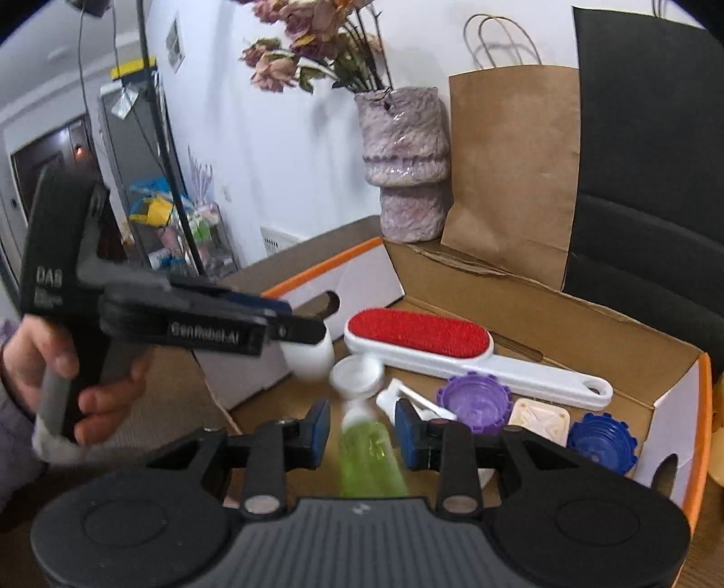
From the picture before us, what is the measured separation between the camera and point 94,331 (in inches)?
5.36

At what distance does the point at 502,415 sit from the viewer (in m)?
0.204

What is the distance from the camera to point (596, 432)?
0.175 meters

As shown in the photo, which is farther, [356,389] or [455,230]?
[455,230]

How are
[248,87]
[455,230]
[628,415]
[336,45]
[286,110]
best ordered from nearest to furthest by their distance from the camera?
[628,415], [336,45], [455,230], [286,110], [248,87]

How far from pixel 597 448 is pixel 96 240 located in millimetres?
314

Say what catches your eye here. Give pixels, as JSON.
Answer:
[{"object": "green bottle", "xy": [369, 456]}]

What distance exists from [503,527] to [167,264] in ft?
8.875

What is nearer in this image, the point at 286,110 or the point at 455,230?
the point at 455,230

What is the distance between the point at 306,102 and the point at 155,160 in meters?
2.202

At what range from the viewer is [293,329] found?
0.198m

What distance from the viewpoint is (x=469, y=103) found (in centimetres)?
36.4

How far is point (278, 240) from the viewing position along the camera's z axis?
1204 mm

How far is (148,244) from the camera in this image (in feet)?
7.732

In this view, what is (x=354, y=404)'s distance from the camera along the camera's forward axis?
0.254 m

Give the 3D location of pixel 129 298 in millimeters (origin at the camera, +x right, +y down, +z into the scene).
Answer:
(-103, -12, 122)

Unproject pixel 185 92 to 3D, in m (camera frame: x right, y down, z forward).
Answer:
(-1.033, -1.360, 1.409)

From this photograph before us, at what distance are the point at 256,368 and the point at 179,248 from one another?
2.120 metres
